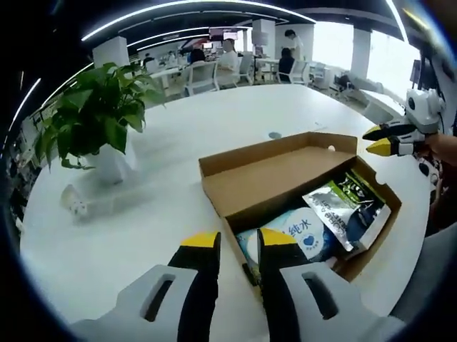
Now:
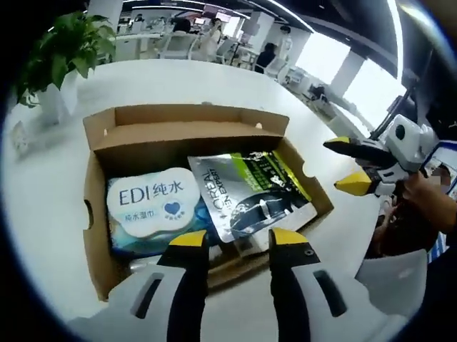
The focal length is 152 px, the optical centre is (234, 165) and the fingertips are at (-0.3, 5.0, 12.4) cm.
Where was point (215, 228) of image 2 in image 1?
[341, 244]
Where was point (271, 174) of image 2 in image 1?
[357, 190]
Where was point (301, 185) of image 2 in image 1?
[377, 192]
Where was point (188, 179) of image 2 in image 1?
[312, 215]
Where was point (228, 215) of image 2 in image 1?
[345, 232]
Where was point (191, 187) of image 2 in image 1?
[315, 220]
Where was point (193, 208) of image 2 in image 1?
[322, 235]
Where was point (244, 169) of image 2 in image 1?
[340, 193]
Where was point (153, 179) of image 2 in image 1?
[286, 224]
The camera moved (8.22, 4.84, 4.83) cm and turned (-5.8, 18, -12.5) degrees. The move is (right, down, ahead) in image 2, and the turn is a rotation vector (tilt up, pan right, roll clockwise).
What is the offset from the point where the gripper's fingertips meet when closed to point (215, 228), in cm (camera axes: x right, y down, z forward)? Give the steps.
In image 1: (341, 244)
Lens distortion: too large to triangulate
Estimated depth ≈ 13.8 cm
Right of the camera ≈ -1.9 cm
Down from the camera ≈ 6.1 cm
Offset = (right, down, depth) - fingertips = (-1.9, 6.1, 13.8) - (-0.3, 5.0, 12.4) = (-1.6, 1.1, 1.4) cm
Is that point where the fingertips would close? maybe
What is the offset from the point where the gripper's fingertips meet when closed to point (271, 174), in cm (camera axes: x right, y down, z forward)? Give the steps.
In image 1: (357, 190)
Lens distortion: too large to triangulate
Estimated depth ≈ 22.3 cm
Right of the camera = (x - centre x) · depth / focal length = (271 - 234) · 22.3 / 152 = 5.4 cm
Down from the camera = (y - centre y) · depth / focal length = (174 - 165) · 22.3 / 152 = 1.3 cm
Offset = (right, down, depth) - fingertips = (5.4, 1.3, 22.3) - (-0.3, 5.0, 12.4) = (5.7, -3.7, 9.9) cm
Is that point where the fingertips would close? no
